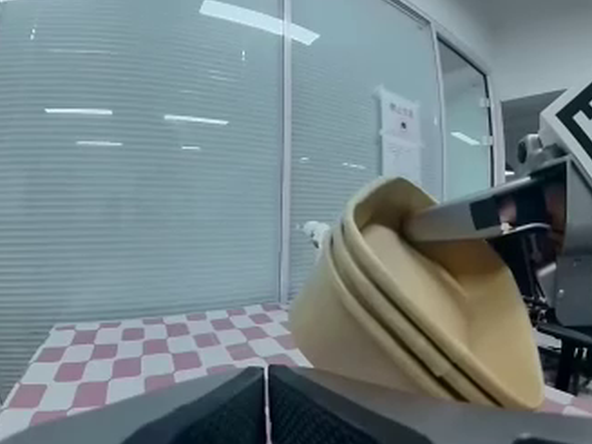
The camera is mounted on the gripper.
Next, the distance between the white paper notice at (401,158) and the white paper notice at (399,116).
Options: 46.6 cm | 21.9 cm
21.9 cm
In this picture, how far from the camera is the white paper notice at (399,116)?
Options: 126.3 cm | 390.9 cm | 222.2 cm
126.3 cm
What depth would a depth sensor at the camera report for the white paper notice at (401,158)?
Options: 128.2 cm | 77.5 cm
128.2 cm
